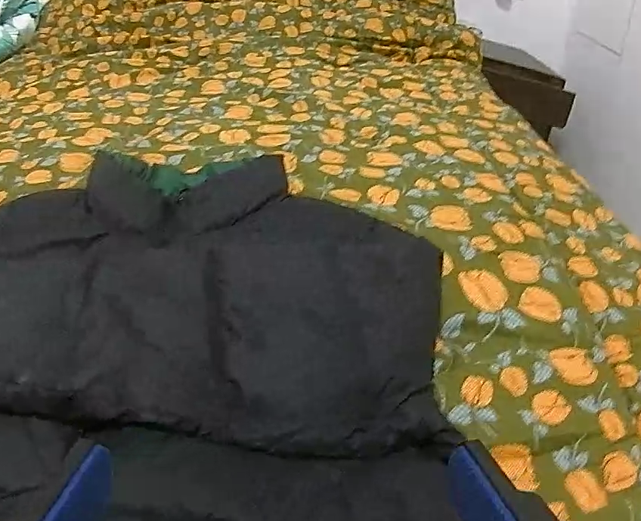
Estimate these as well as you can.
Operator: Where in the image can you see the bed?
Robot: <551, 211>
Operator: Which is nearer to the camera, would you say: point <162, 483> or point <258, 174>?
Robot: point <162, 483>
Operator: Where in the image can you see a black jacket?
Robot: <211, 332>
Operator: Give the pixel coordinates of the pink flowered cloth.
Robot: not in frame
